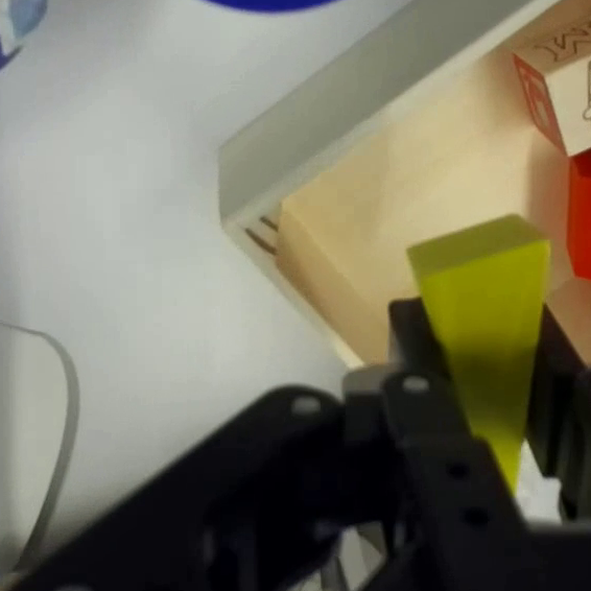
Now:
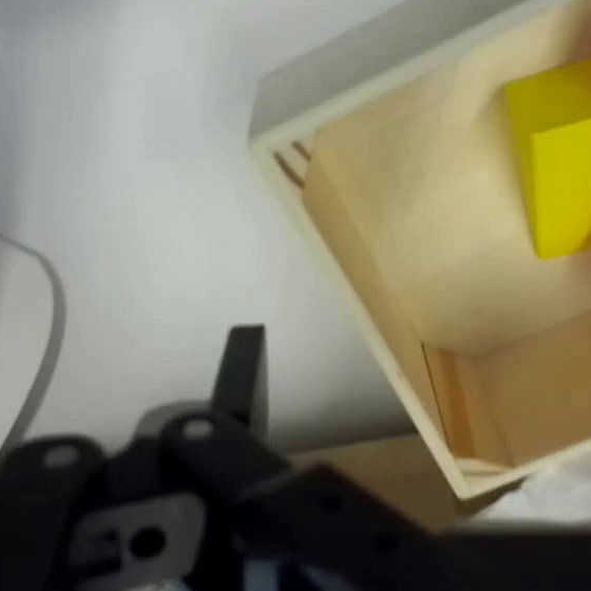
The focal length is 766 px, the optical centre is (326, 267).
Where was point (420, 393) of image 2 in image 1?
hidden
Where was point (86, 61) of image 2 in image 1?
[60, 159]
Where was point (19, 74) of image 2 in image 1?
[2, 181]
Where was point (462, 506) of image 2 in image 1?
hidden
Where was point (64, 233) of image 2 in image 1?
[65, 312]
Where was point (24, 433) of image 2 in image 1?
[57, 499]
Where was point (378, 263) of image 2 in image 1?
[354, 288]
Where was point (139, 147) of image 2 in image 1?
[121, 225]
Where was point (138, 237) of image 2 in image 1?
[133, 304]
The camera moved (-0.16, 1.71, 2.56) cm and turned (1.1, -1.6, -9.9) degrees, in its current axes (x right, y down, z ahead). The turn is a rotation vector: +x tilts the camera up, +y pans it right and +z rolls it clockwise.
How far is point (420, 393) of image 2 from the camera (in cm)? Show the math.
Same point in image 1: hidden, so can't triangulate
Depth by eye ≈ 22.7 cm
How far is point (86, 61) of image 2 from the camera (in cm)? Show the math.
Same point in image 1: (60, 159)
Lens distortion: small
Without the rotation = (60, 159) rotated by (-1.1, 1.6, 9.9) degrees = (105, 133)
Disparity in y = 133 - 61 = 72 px
Pixels from centre = 133 - 267 = -134 px
Depth = (focal length * move down - pixels from centre * move ahead) / disparity = (766 * 1.71 - (-134) * 2.56) / 72 = (1309.86 - (-343.04)) / 72 = 1652.9 / 72 = 23.0 cm
